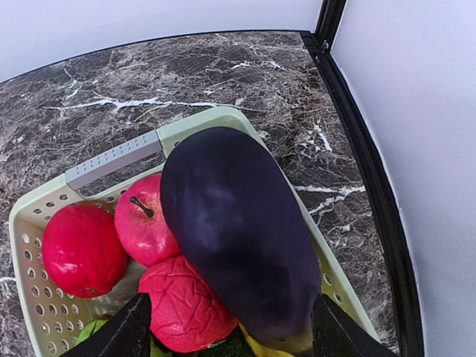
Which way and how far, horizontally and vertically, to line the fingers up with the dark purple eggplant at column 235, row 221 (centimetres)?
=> right: 0.1 centimetres; up: 2.5 centimetres
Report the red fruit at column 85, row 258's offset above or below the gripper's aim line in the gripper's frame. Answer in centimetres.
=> down: 2.9 centimetres
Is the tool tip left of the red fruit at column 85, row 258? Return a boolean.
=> false
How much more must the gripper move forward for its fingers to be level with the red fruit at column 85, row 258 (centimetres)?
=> 5.1 centimetres
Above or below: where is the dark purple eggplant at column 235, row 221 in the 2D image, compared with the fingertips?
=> above
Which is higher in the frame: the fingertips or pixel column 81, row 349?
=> the fingertips
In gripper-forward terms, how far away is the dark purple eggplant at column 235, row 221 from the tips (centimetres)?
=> 2.7 centimetres
